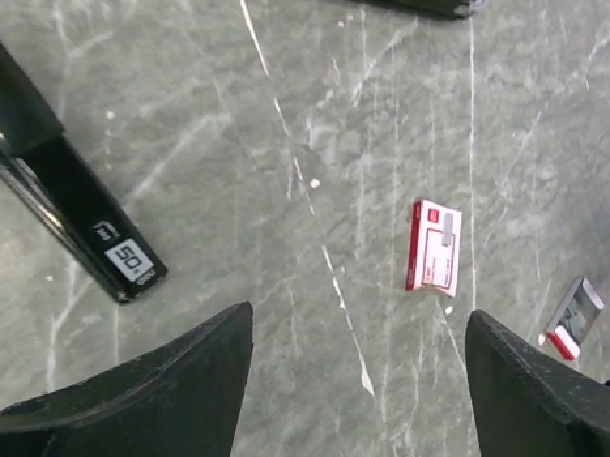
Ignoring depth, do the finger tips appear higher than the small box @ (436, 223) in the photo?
no
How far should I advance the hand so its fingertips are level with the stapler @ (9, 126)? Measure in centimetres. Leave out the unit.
8.9
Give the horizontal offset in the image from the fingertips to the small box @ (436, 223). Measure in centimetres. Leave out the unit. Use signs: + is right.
+4.7
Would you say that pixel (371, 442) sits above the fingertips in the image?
no
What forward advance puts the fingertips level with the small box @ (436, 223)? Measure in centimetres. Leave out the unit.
18.2
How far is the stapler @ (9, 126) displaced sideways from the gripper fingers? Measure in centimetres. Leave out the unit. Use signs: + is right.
-14.5
